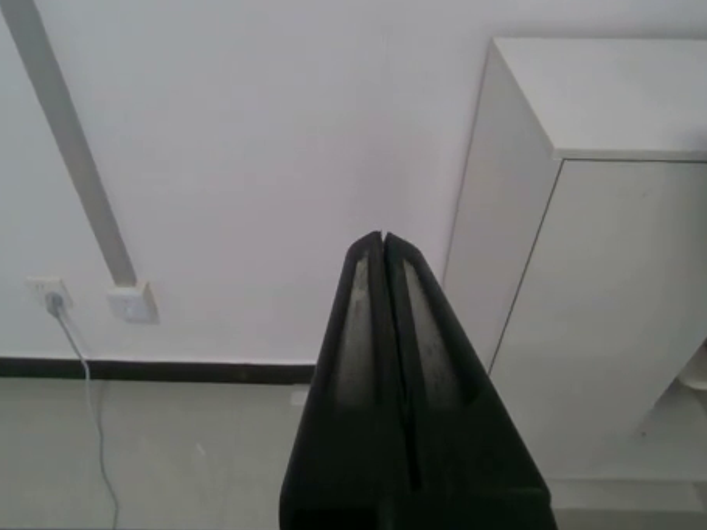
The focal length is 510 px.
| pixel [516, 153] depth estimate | 20 in. |
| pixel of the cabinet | [654, 94] |
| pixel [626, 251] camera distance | 19 in. |
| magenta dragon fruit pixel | Not in frame. |
